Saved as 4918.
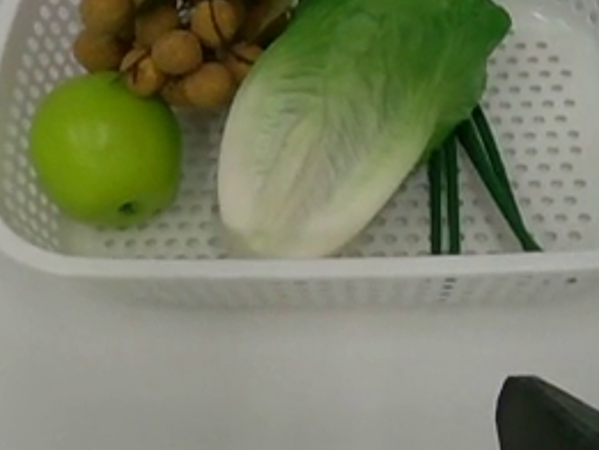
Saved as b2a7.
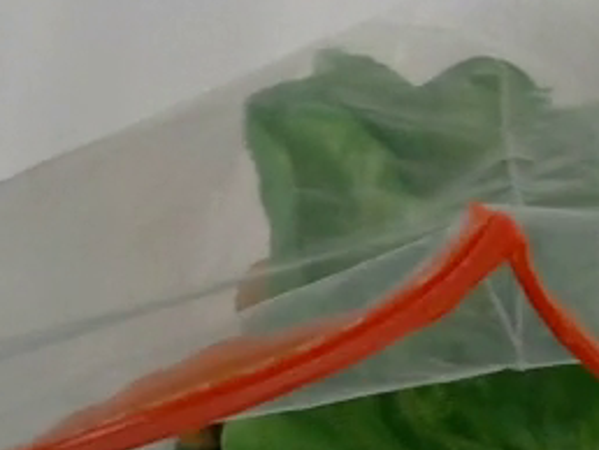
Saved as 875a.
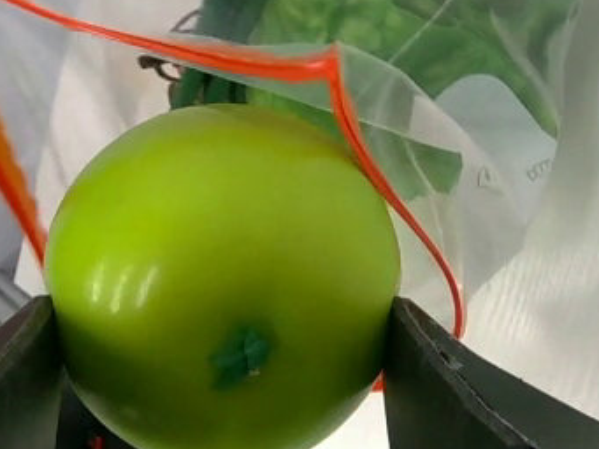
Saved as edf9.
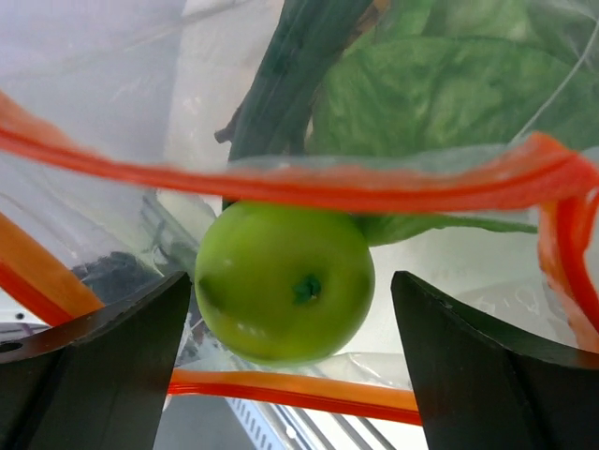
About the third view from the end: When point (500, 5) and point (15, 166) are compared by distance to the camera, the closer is point (500, 5).
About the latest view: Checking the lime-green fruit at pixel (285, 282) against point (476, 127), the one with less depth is the lime-green fruit at pixel (285, 282).
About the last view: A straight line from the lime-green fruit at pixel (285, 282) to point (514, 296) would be 13.2 cm long.
